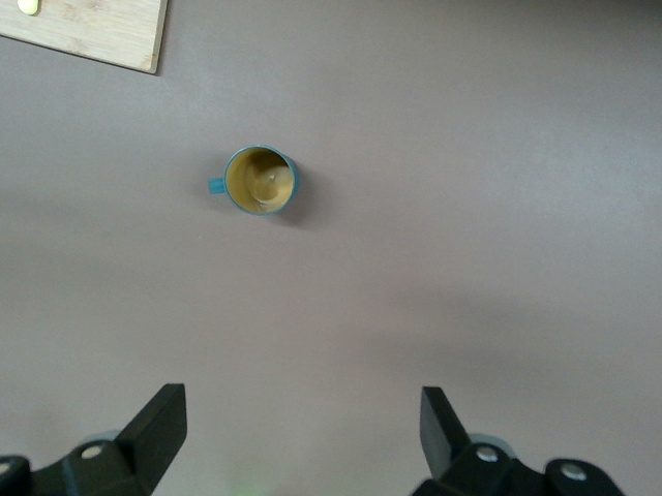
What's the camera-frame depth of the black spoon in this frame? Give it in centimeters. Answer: Not in view.
